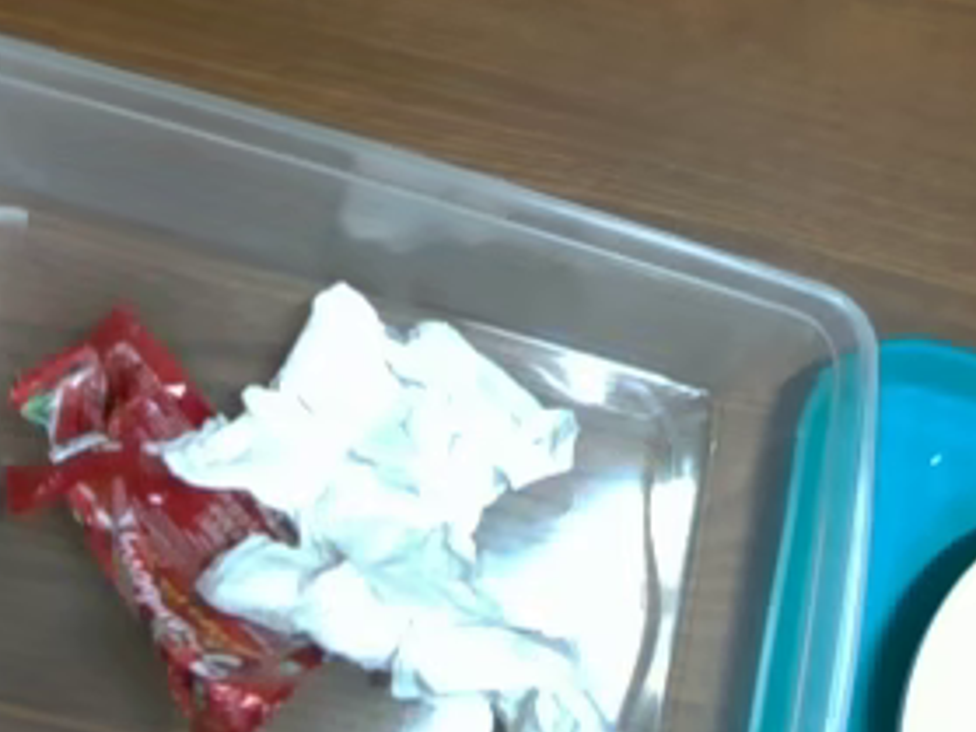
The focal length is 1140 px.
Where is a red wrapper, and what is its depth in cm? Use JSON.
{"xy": [110, 397], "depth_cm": 35.4}
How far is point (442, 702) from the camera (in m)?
0.366
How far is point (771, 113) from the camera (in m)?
0.467
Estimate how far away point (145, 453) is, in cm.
34.6
